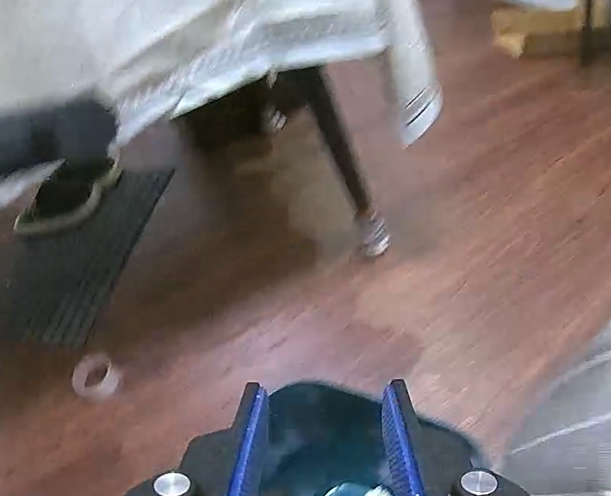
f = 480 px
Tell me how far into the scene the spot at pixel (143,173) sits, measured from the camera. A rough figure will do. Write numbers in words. One hundred twenty-four centimetres
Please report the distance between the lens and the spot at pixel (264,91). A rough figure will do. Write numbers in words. One hundred sixteen centimetres
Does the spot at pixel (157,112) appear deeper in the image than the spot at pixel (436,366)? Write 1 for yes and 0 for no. 0
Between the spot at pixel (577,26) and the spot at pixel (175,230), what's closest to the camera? The spot at pixel (175,230)
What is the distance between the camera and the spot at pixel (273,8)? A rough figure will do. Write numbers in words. Forty-eight centimetres
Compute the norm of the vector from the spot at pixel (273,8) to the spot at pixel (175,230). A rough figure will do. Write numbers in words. Sixty-seven centimetres
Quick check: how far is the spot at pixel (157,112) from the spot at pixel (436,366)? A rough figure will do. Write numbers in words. Fifty-four centimetres
